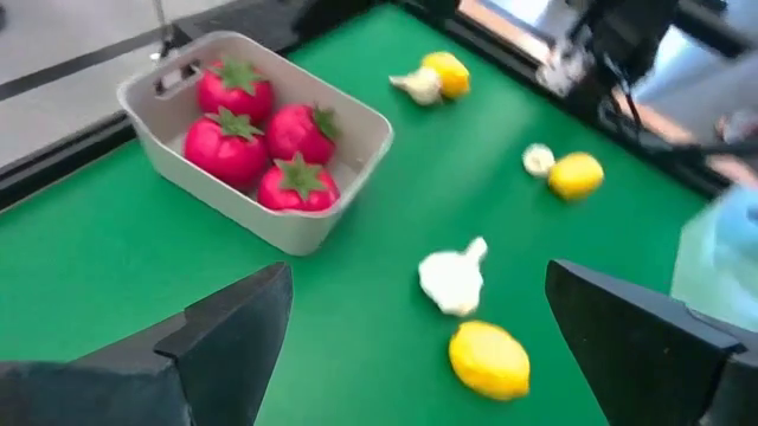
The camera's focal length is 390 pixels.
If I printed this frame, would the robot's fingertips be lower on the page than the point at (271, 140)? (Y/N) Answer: Y.
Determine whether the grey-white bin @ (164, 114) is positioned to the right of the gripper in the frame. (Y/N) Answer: N
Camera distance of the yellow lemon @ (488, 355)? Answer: The range from the camera to the yellow lemon @ (488, 355) is 30.0 centimeters.
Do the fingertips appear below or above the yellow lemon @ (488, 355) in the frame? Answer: The fingertips appear above the yellow lemon @ (488, 355) in the frame.
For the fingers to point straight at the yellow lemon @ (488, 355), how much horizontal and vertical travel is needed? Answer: The in-plane displacement between the gripper axis and the yellow lemon @ (488, 355) amounts to 7.3 centimeters to the right and 14.9 centimeters down.
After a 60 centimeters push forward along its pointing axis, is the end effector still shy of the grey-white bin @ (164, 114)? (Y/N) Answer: N
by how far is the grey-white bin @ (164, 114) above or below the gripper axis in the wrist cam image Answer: Measured in the wrist cam image, the grey-white bin @ (164, 114)'s vertical distance from the end effector's aim line is 2.6 centimeters up.
